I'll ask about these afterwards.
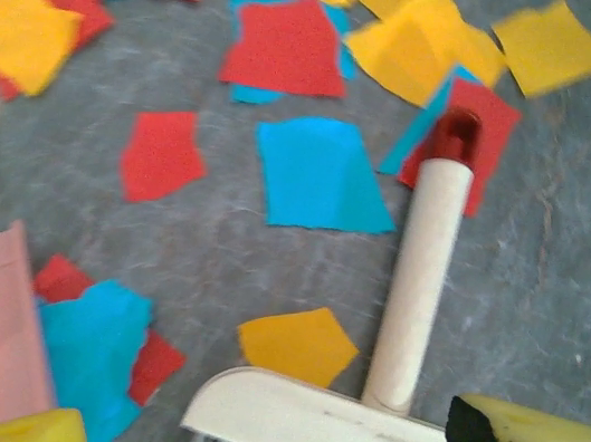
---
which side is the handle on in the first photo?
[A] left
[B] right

B

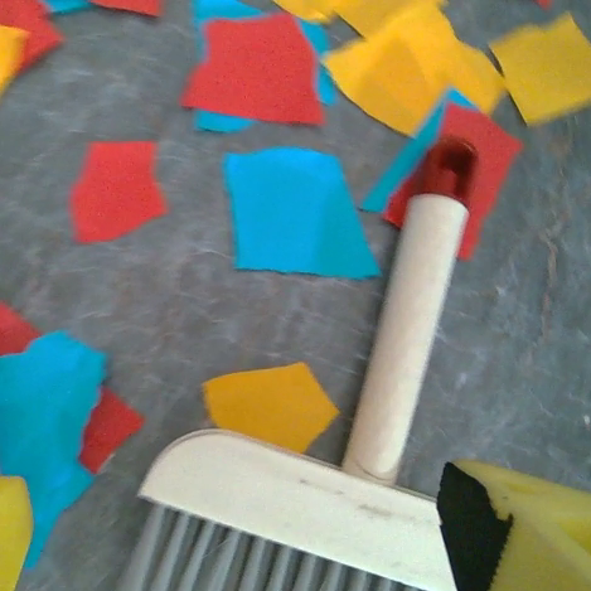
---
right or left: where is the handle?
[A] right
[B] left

A

